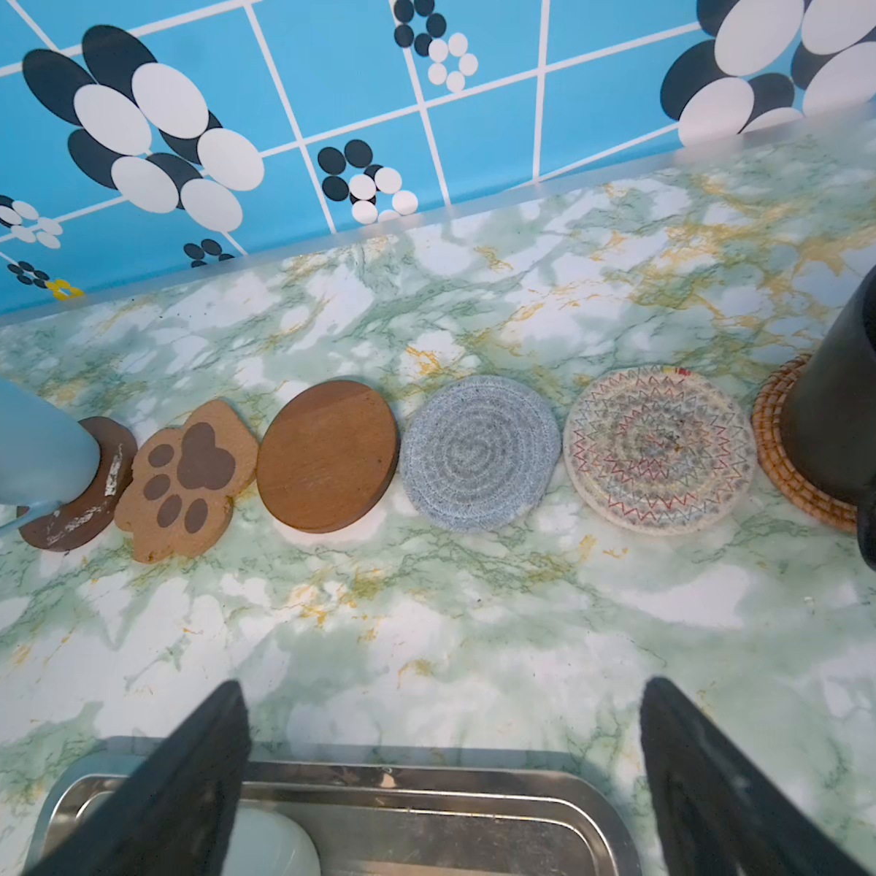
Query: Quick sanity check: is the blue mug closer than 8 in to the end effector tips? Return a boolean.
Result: false
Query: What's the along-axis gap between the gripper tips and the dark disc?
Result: 10.6 in
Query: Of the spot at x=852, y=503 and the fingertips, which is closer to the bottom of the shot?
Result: the fingertips
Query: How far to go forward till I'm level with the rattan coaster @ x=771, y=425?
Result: 7.7 in
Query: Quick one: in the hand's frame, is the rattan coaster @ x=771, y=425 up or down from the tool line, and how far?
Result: 1.5 in down
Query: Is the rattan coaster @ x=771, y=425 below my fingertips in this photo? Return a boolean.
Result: false
